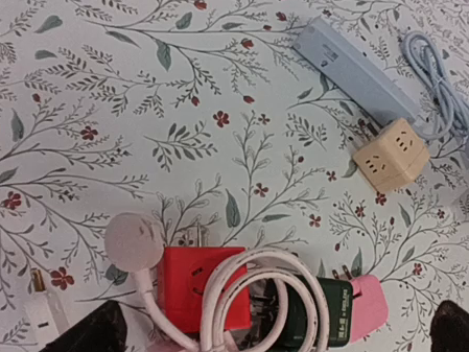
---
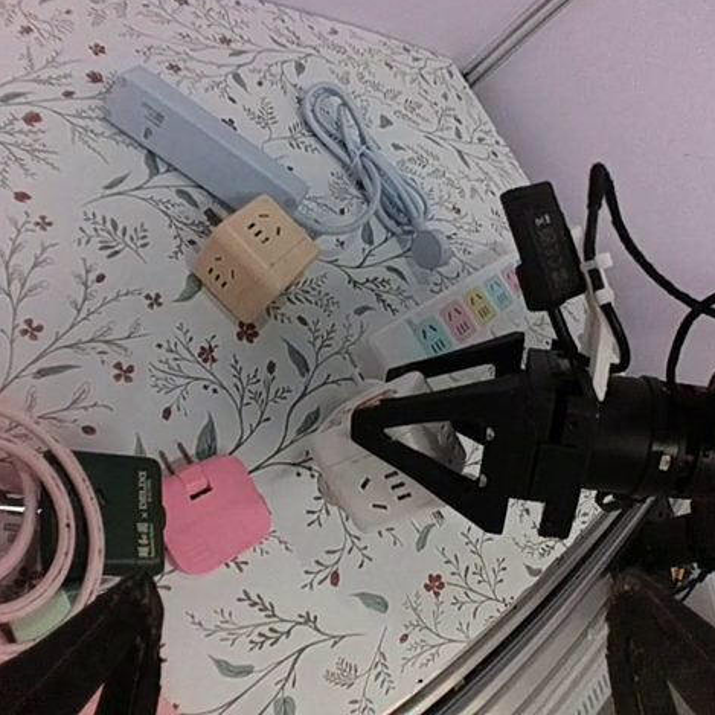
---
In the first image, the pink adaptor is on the right.
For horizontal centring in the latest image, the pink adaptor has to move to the right.
